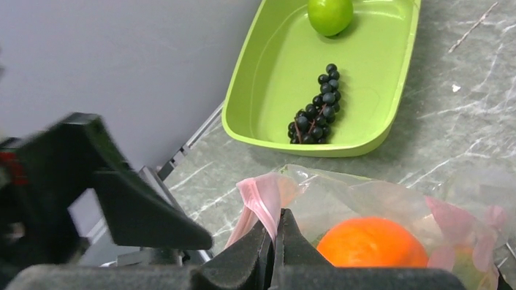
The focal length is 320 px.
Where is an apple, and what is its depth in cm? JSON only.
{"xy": [331, 17], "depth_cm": 52.7}
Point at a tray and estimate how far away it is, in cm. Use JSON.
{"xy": [286, 54], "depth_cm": 61.1}
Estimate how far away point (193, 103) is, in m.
0.643
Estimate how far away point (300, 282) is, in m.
0.033
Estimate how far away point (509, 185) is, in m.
0.381
